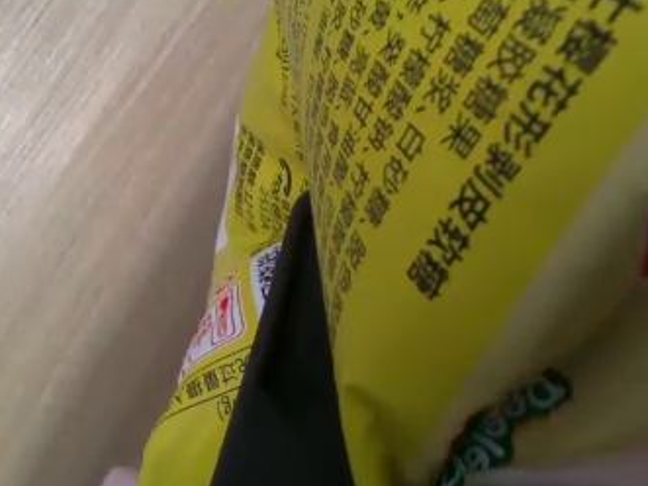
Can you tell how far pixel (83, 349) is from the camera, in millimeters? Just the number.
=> 395
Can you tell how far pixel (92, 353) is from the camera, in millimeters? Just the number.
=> 401
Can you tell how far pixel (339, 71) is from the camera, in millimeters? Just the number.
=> 72
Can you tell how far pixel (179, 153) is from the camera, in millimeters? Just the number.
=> 396
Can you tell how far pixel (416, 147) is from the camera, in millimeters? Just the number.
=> 62
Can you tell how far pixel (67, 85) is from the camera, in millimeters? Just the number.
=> 336
